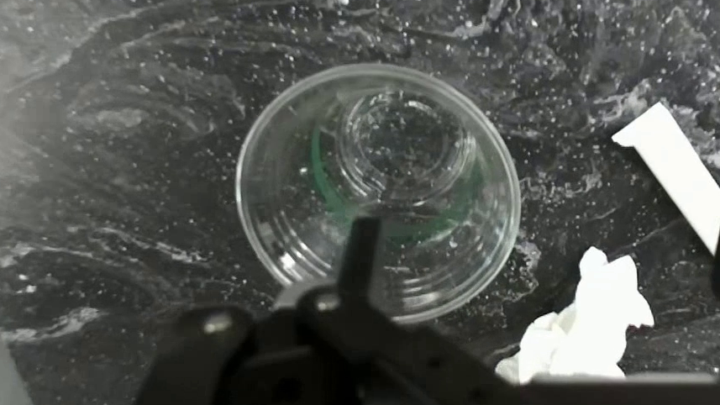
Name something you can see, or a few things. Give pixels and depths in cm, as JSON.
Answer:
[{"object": "white strip", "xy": [681, 173], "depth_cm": 26.2}, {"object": "crumpled paper", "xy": [591, 320], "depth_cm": 27.6}]

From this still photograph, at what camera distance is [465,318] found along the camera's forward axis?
32.8 cm

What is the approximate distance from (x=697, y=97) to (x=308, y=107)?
17.2cm

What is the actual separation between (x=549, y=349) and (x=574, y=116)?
11.4cm

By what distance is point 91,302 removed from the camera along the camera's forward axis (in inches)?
14.02

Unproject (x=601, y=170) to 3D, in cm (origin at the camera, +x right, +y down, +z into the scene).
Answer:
(11.2, -1.5, 27.4)

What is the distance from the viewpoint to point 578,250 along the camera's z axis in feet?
0.972

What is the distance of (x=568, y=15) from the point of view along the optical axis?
246mm

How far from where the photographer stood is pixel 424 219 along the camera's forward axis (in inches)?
11.87

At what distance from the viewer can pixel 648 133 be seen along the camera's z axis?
0.256m

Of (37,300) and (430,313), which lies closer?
(430,313)

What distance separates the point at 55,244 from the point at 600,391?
1.035 feet

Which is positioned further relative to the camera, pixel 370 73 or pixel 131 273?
pixel 131 273

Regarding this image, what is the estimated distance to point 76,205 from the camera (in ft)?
1.077

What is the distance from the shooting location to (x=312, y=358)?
0.373 feet

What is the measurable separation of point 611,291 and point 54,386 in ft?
1.047

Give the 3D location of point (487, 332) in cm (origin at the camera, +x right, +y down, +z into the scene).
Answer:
(6.9, 7.0, 32.9)
